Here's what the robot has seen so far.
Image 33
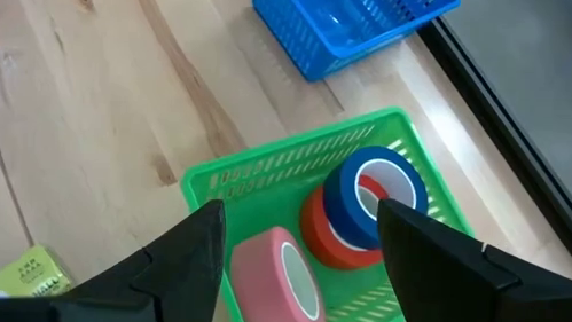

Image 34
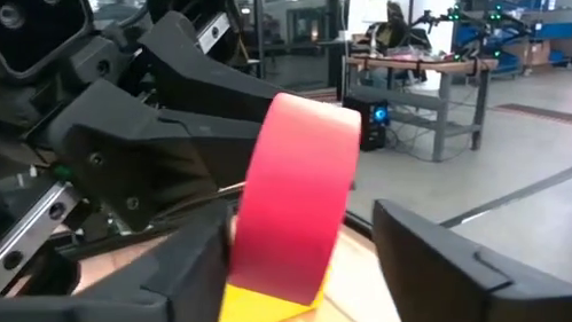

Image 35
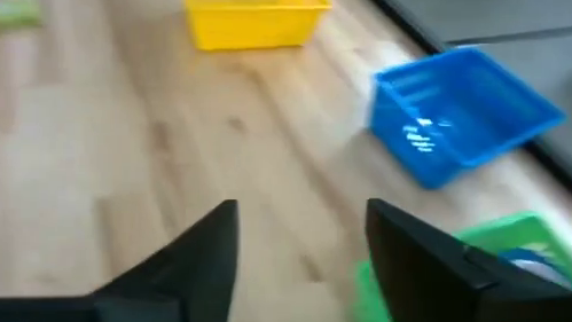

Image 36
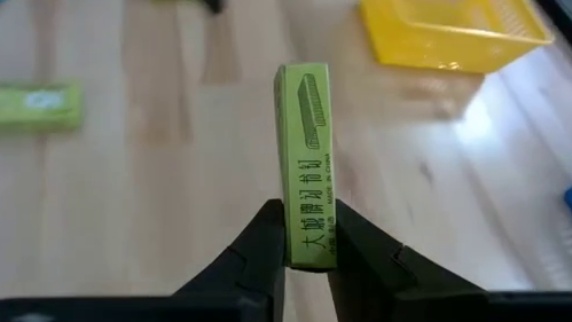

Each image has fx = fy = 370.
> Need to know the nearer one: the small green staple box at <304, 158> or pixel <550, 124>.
The small green staple box at <304, 158> is closer to the camera.
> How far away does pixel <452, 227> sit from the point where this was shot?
Its depth is about 27.1 centimeters.
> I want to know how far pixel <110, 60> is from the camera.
Roughly 25.9 centimeters.
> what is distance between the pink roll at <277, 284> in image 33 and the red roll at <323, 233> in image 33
About 6.0 centimeters apart.
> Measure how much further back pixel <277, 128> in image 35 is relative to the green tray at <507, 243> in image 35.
About 7.9 centimeters further away.
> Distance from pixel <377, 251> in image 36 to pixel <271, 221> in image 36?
Close to 2.6 centimeters.
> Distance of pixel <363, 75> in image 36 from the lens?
I'd estimate 32.3 centimeters.
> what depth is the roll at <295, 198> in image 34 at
9.0 centimeters.
